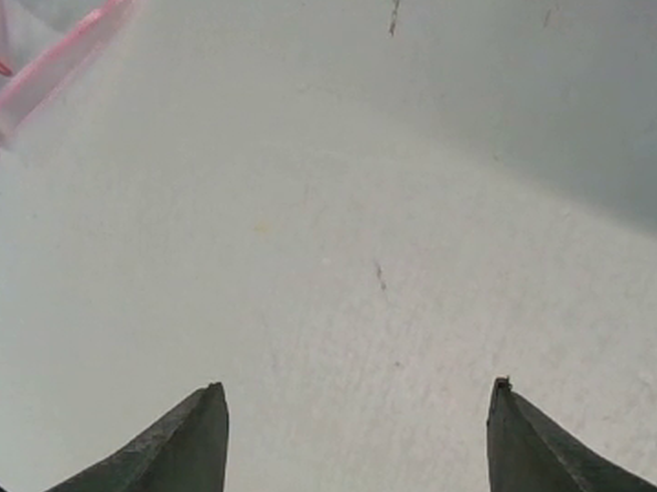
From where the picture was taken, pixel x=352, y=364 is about 23.3 centimeters away.
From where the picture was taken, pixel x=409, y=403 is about 22.5 centimeters away.
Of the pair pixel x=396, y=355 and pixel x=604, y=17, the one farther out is pixel x=396, y=355.
